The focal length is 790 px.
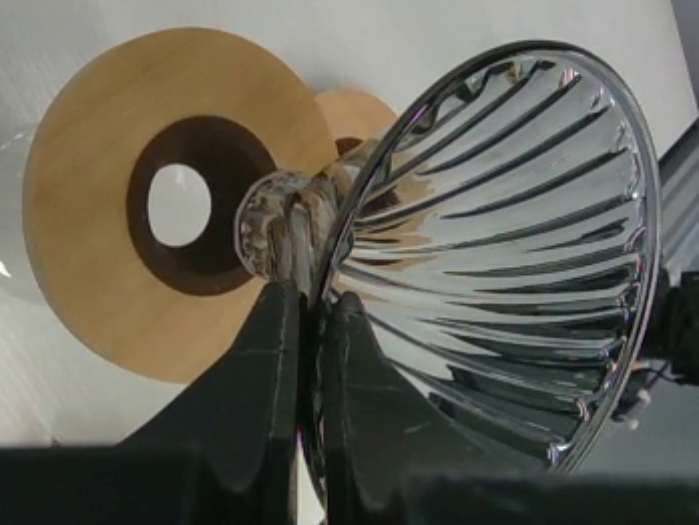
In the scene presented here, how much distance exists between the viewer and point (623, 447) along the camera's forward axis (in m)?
0.738

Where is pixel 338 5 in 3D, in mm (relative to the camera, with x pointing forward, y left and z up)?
(482, 7, 161)

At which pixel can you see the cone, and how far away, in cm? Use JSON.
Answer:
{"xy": [509, 258], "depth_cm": 20.2}

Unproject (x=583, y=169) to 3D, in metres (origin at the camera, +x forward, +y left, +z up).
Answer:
(0.189, -0.055, 0.022)

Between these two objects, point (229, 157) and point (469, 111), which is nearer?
point (469, 111)

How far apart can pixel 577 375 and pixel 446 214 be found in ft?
0.169

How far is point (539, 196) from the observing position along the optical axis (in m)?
0.195

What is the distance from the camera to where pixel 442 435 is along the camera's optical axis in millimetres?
84

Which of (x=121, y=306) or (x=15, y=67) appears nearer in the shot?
(x=121, y=306)

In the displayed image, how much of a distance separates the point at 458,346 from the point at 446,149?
0.163ft

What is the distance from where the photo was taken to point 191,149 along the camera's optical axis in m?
0.262

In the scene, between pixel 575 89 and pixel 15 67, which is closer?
pixel 575 89

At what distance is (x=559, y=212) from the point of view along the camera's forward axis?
0.646 feet

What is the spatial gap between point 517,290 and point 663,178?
63.7 cm

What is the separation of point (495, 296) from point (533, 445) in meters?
0.037

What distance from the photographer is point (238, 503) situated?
4.3 centimetres

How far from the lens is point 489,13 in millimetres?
581

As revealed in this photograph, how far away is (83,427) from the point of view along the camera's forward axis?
0.390m

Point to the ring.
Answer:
[165,200]
